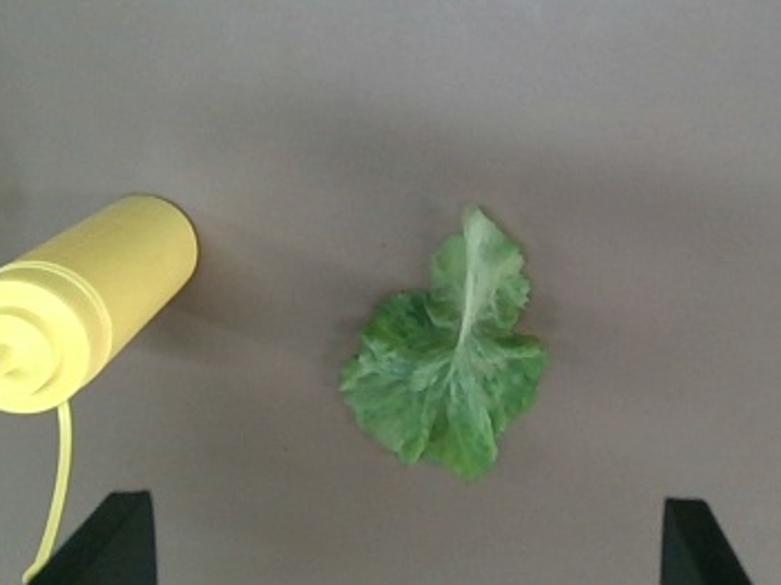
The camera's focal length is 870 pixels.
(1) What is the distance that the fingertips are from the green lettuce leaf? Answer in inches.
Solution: 14.1 in
